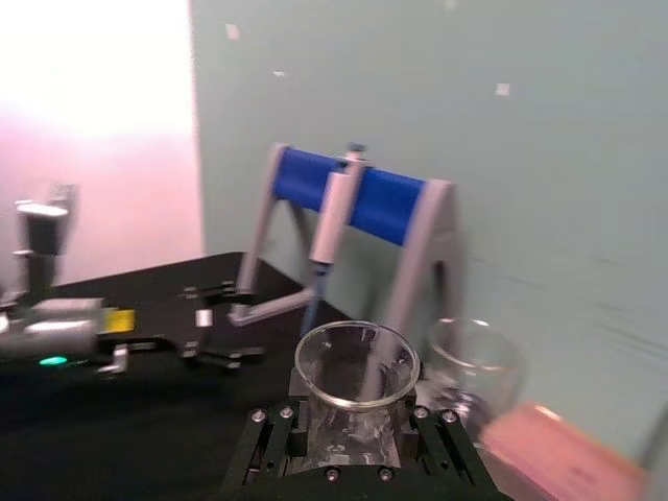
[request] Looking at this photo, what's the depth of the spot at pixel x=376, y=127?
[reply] 56.4 centimetres
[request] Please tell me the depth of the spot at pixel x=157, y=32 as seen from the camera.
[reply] 92.7 centimetres
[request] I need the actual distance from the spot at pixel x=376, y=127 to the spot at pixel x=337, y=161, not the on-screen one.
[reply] 14.5 centimetres
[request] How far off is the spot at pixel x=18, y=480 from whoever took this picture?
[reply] 36.9 centimetres
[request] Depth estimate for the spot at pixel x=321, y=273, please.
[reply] 48.0 centimetres
